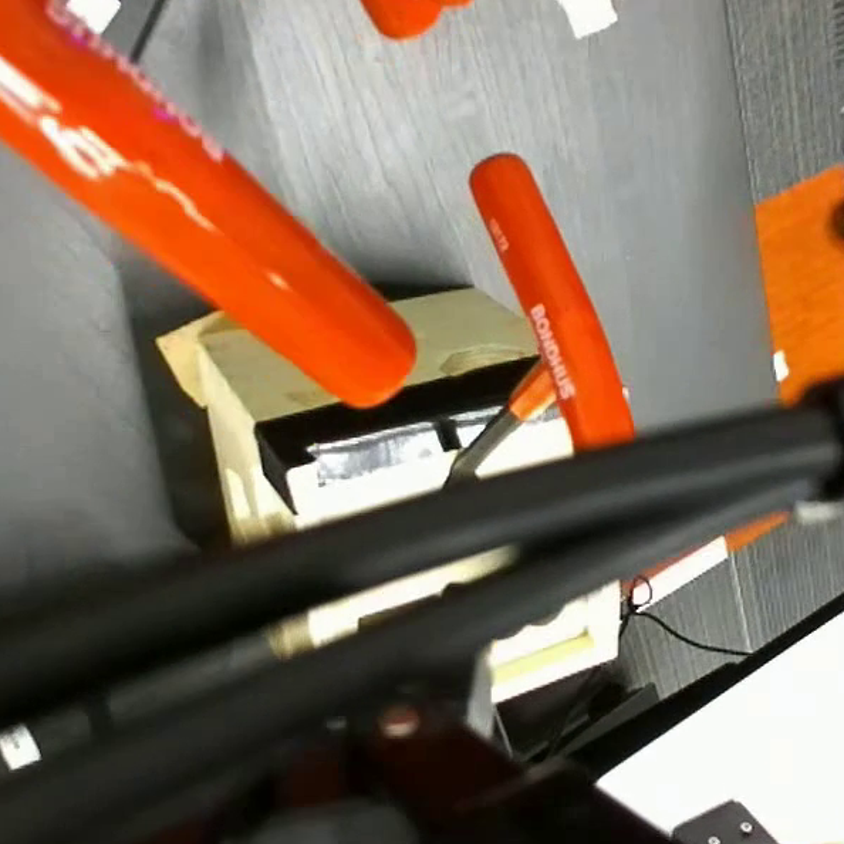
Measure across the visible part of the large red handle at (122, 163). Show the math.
Actual size: about 1.8 cm
Opposite edges: (88, 207), (169, 104)
Size in the image = sqrt((169 - 88)^2 + (207 - 104)^2) = 131 px
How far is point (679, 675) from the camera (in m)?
2.006
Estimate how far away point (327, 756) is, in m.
0.116
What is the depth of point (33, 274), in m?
0.429
